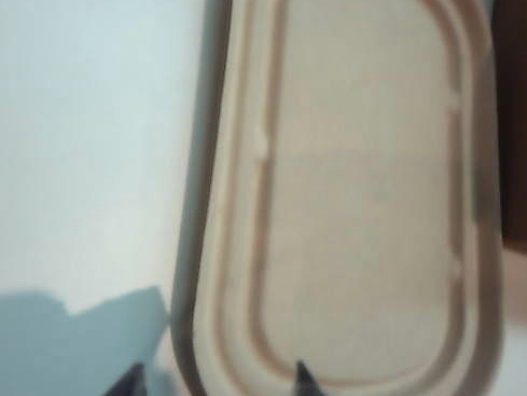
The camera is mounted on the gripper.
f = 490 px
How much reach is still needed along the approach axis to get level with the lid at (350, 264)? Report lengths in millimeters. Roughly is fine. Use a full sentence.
Measured along the approach axis, the fingertips are short of the lid at (350, 264) by 76 mm.
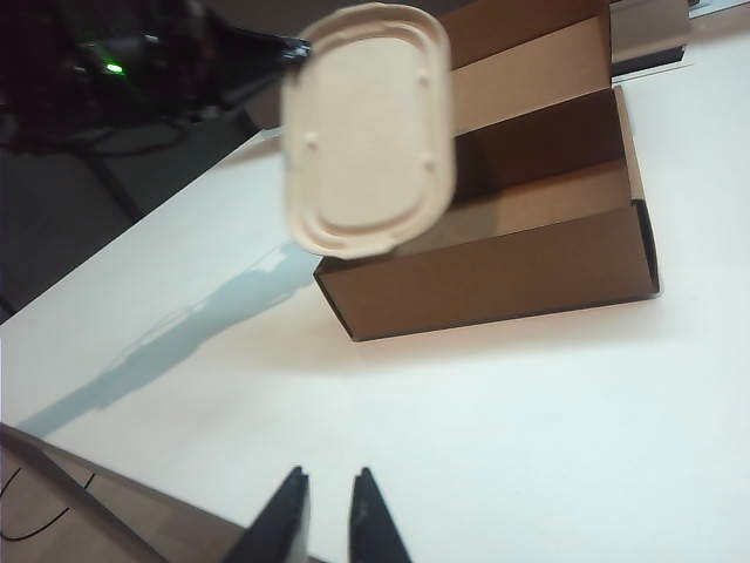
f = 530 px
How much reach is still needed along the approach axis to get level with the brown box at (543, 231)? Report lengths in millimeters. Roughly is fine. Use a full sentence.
Measured along the approach axis, the fingertips are short of the brown box at (543, 231) by 196 mm.
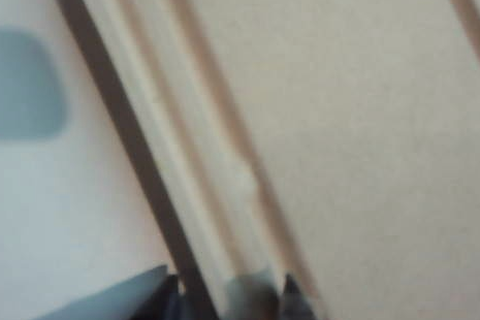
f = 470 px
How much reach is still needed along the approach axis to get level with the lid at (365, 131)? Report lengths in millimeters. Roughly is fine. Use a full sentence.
Measured along the approach axis, the fingertips are short of the lid at (365, 131) by 42 mm.
